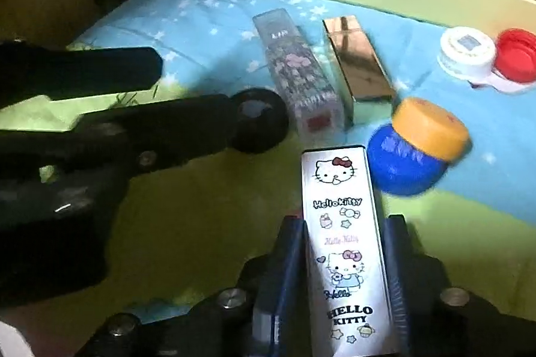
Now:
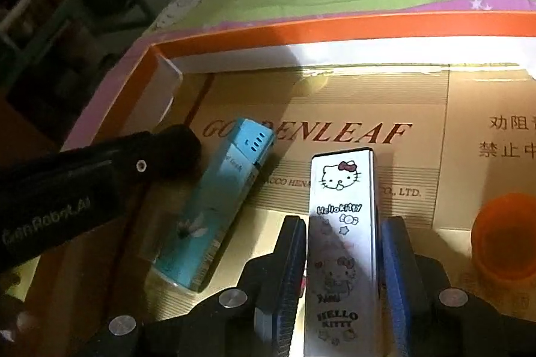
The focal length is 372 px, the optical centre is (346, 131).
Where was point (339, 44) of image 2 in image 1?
out of view
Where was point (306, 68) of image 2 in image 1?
out of view
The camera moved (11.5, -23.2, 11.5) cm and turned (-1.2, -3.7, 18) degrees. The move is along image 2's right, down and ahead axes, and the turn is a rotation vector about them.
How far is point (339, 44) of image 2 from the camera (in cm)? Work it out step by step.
Same point in image 1: out of view, so can't triangulate
Depth ≈ 18.4 cm
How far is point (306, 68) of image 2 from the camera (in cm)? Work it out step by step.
Same point in image 1: out of view, so can't triangulate
Depth ≈ 20.3 cm
